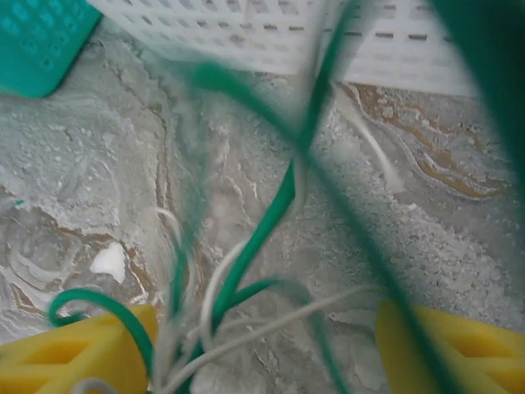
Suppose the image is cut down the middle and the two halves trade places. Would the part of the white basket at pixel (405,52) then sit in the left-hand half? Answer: yes
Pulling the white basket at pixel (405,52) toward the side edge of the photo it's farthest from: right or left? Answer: left
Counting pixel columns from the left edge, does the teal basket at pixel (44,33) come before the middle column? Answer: yes
